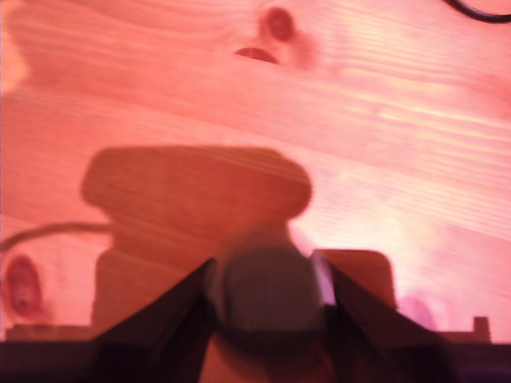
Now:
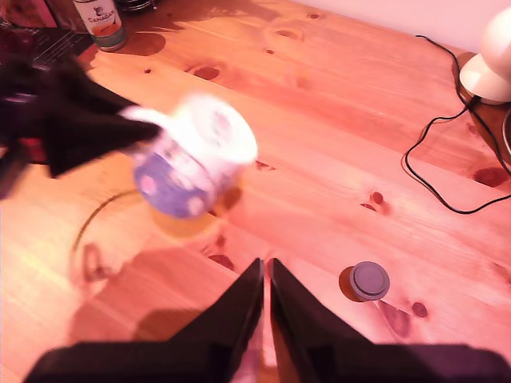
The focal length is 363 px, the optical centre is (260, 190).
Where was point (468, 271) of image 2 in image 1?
out of view
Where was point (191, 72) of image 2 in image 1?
out of view
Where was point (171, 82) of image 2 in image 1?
out of view
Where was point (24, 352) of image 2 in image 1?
out of view
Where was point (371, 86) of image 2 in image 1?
out of view
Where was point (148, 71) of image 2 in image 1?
out of view
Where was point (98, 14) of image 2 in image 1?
out of view
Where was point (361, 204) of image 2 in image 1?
[241, 49]
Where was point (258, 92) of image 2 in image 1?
out of view
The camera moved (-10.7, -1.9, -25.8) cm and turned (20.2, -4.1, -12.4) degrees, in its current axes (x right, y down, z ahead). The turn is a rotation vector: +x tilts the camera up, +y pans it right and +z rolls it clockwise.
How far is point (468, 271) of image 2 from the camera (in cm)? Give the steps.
Match in image 1: out of view, so can't triangulate
Estimated depth: about 37.8 cm
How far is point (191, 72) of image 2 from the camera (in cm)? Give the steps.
Match in image 1: out of view, so can't triangulate
Estimated depth: about 55.3 cm
